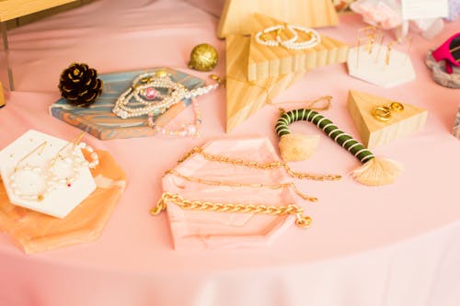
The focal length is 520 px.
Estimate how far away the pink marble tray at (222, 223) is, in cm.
76.4
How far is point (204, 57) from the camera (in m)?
1.07
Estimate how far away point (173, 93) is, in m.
0.97
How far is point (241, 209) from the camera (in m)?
0.74
